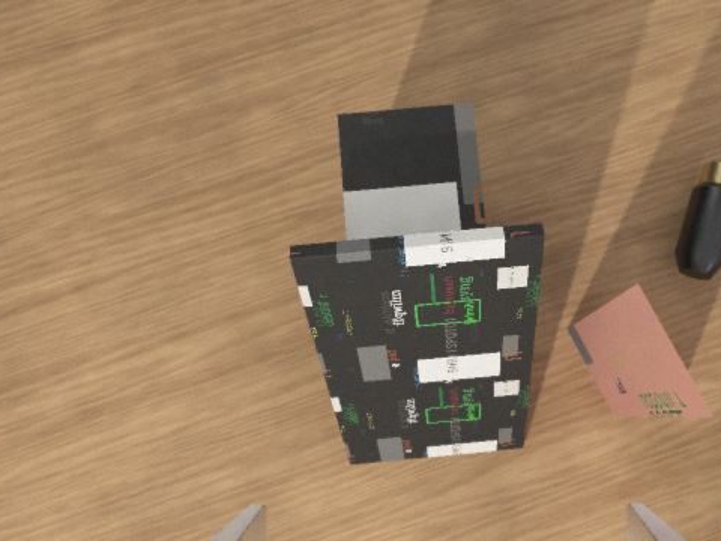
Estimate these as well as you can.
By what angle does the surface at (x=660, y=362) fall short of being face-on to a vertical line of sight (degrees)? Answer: 90°
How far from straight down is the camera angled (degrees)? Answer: 12°
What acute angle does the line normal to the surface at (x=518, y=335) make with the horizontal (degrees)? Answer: 28°
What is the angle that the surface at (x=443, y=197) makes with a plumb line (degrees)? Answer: 90°
